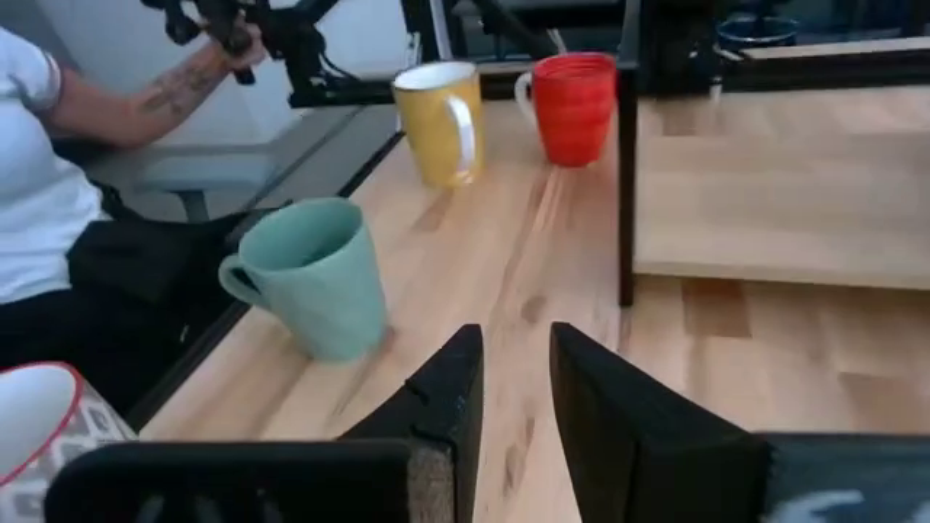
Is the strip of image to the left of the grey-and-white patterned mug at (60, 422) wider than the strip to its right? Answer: no
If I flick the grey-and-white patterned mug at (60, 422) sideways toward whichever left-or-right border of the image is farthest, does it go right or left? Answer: right
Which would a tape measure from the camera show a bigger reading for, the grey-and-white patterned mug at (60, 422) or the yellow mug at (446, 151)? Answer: the yellow mug
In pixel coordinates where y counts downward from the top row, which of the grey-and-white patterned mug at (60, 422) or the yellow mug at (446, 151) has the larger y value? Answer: the grey-and-white patterned mug
